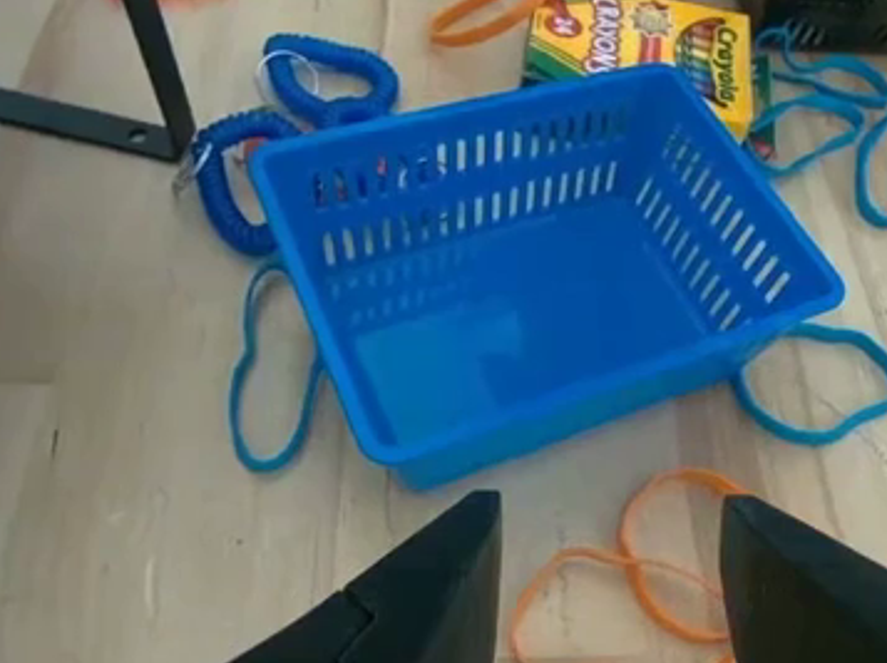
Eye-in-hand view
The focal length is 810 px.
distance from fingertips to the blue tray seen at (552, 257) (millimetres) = 208
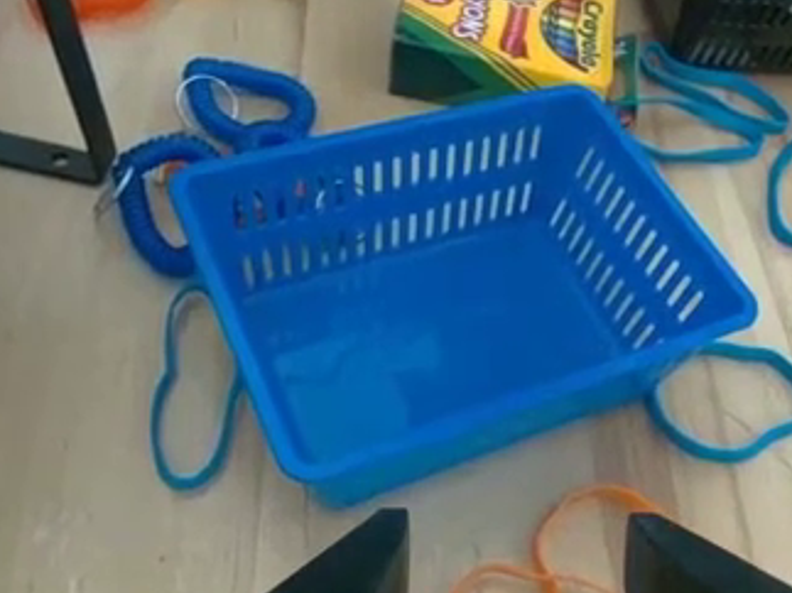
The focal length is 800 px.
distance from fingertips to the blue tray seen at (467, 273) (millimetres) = 209
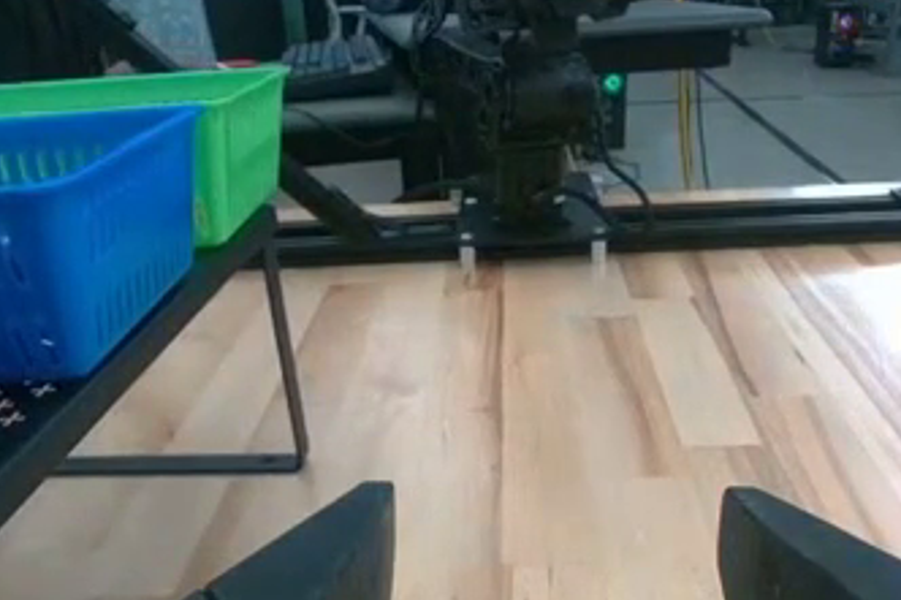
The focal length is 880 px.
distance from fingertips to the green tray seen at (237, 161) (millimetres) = 276
